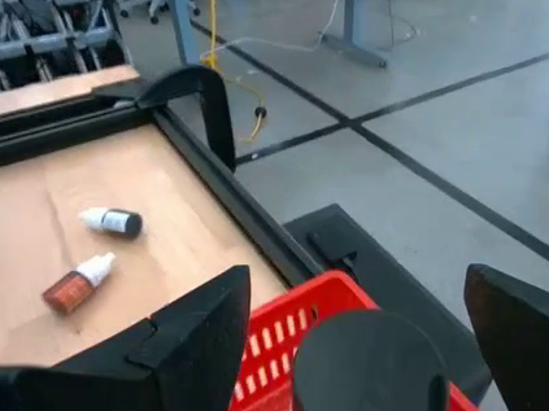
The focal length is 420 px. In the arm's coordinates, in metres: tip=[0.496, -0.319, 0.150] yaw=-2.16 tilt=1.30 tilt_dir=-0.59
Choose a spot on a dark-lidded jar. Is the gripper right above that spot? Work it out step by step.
Dark-lidded jar: pixel (369, 364)
Going straight down, the gripper lands at: (353, 343)
Offset right in the image ≈ 0.004 m
Offset up in the image ≈ -0.007 m
Image right, in the arm's axes = (cos(yaw), sin(yaw)) = (cos(-2.16), sin(-2.16)) = (-0.556, -0.831)
Image up, in the arm's axes = (-sin(yaw), cos(yaw)) = (0.831, -0.556)
Move = offset right · image right + offset up · image up = 0.004 · (-0.556, -0.831) + (-0.007) · (0.831, -0.556) = (-0.008, 0.001) m
New position = tip + move = (0.496, -0.319) + (-0.008, 0.001) = (0.488, -0.318) m
Length of the move = √((-0.008)² + 0.001²) = 0.008 m
Lined up (within 0.02 m)? 0.008 < 0.02, so yes
